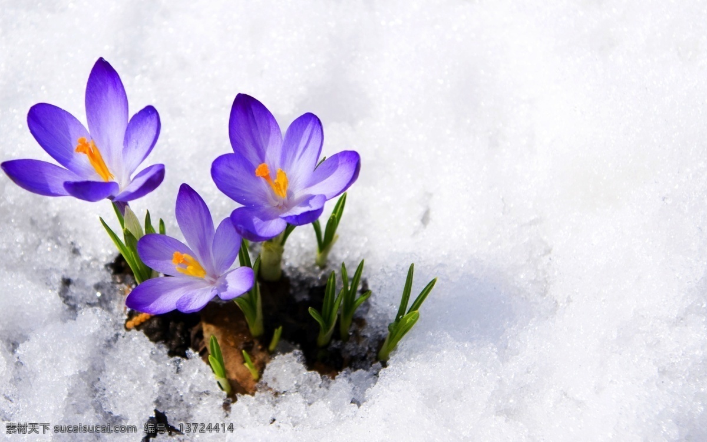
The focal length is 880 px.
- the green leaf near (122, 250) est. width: 0.003 m.
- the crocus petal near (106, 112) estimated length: 0.035 m.
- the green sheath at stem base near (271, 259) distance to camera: 0.321 m.
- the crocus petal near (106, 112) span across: 0.013 m.
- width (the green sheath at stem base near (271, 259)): 0.008 m.
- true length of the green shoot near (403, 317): 0.035 m.
